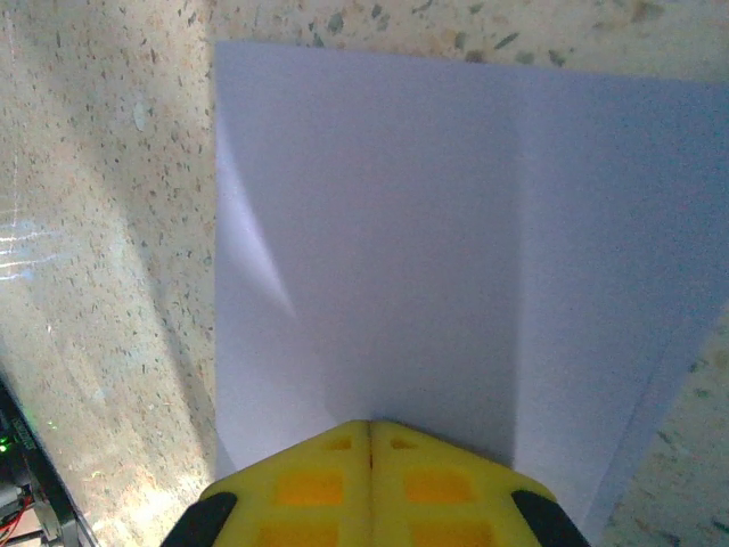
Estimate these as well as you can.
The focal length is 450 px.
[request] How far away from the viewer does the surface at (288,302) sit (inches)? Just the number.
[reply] 4.1
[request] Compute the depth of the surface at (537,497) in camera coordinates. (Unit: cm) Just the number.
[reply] 6.1
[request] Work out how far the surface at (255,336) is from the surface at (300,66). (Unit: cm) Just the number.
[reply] 6.6
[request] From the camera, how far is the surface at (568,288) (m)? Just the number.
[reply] 0.062
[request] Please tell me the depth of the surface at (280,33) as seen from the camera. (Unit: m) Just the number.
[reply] 0.088
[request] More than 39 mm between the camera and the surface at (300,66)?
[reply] Yes.
